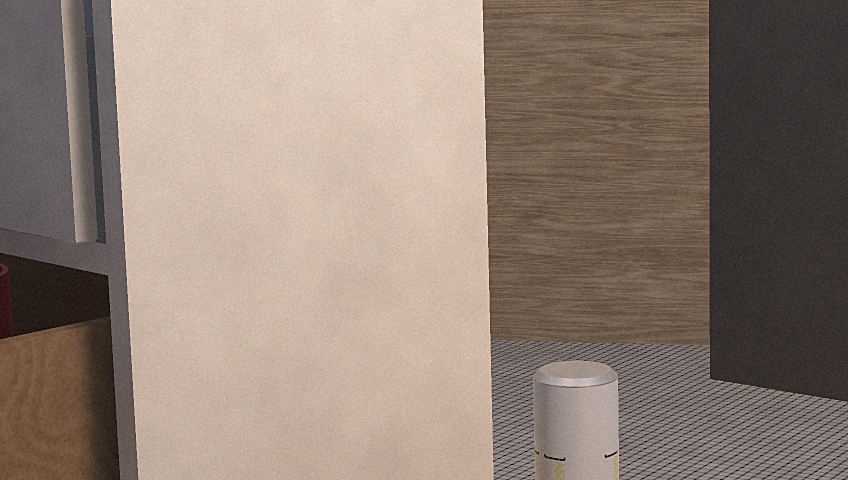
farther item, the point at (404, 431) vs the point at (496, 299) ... point at (496, 299)
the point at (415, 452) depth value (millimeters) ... 1025
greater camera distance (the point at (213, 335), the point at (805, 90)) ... point at (805, 90)
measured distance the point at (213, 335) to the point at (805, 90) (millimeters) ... 382
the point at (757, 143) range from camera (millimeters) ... 1122
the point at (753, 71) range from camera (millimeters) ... 1116
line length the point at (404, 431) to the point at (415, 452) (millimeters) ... 15
